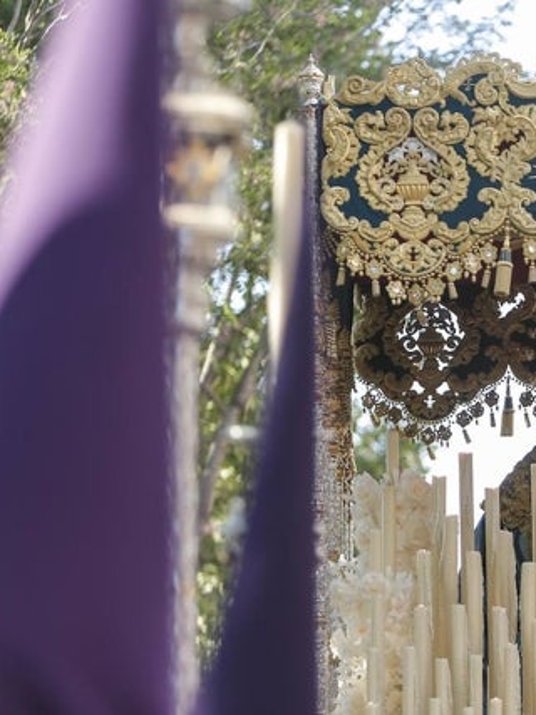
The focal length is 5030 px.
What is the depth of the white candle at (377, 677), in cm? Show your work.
Opposite edges: (377, 647), (375, 714)
Real span: about 21.9 cm
Apparent span = sqrt((377 - 375)^2 + (714 - 647)^2) = 67 px
Depth = focal length * real span / apparent span = 5030 * 21.9 / 67 = 1644.1 cm
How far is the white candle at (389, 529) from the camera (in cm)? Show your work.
Opposite edges: (390, 477), (387, 570)
Real span: about 32.1 cm
Apparent span = sqrt((390 - 387)^2 + (570 - 477)^2) = 93 px
Depth = focal length * real span / apparent span = 5030 * 32.1 / 93 = 1736.2 cm
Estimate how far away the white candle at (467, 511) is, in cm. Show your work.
Opposite edges: (463, 451), (466, 557)
Real span: about 36.0 cm
Apparent span = sqrt((466 - 463)^2 + (557 - 451)^2) = 106 px
Depth = focal length * real span / apparent span = 5030 * 36.0 / 106 = 1708.3 cm
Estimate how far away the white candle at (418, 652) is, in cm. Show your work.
Opposite edges: (420, 604), (417, 713)
Real span: about 35.5 cm
Apparent span = sqrt((420 - 417)^2 + (713 - 604)^2) = 109 px
Depth = focal length * real span / apparent span = 5030 * 35.5 / 109 = 1638.2 cm
